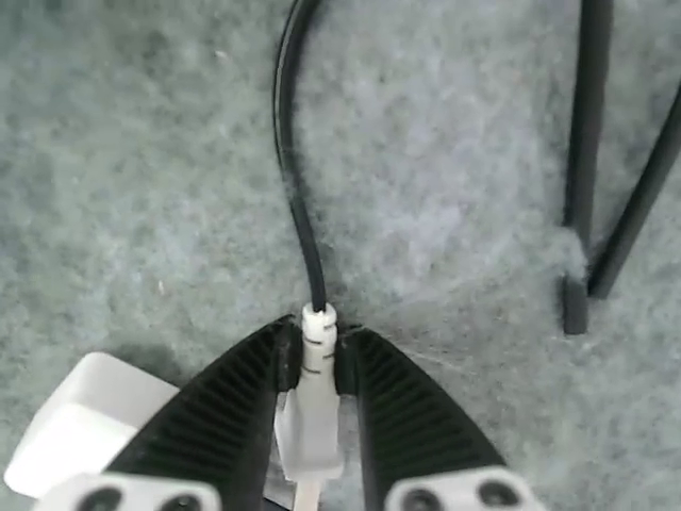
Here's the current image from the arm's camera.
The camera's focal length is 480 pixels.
In terms of depth, which comes first from the camera: the plug at <310, 421> or the spot at pixel <476, 60>?
Looks like the spot at pixel <476, 60>.
How far does the spot at pixel <362, 247> sit from the socket at <75, 437>, in m?
Estimated: 0.071 m.
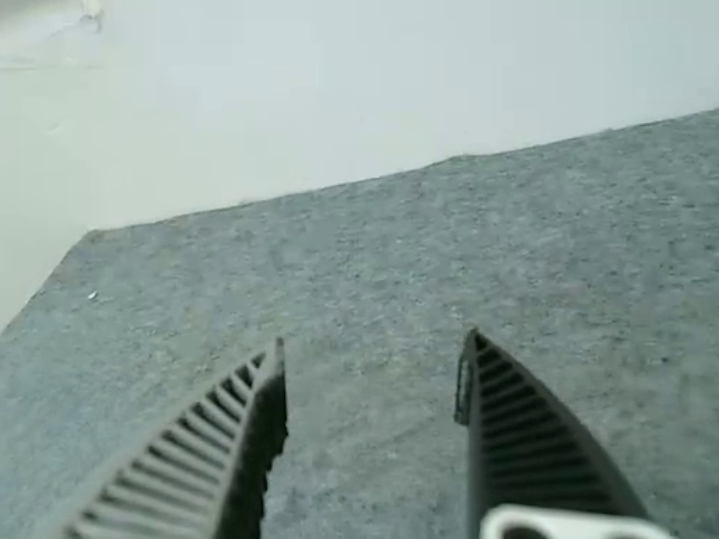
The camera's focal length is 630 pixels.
In terms of depth, which comes first from the camera: the white wall at <399, 35> or the spot at pixel <98, 189>?
Looks like the white wall at <399, 35>.
How far does the spot at pixel <98, 189> sit from the white wall at <399, 35>, in m?
Estimated: 0.318 m.
